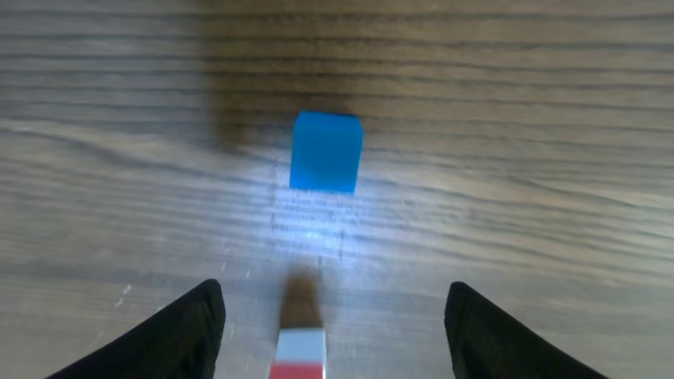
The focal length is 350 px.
- Robot self-check: advance 1 inch in gripper direction; still short of the blue cube at (325, 151)? Yes or no?
- Yes.
- Need the vertical delta between the gripper's pointing axis and the blue cube at (325, 151) in tool coordinates. Roughly is fine. Tell me briefly.
- Should be 1 inch up.
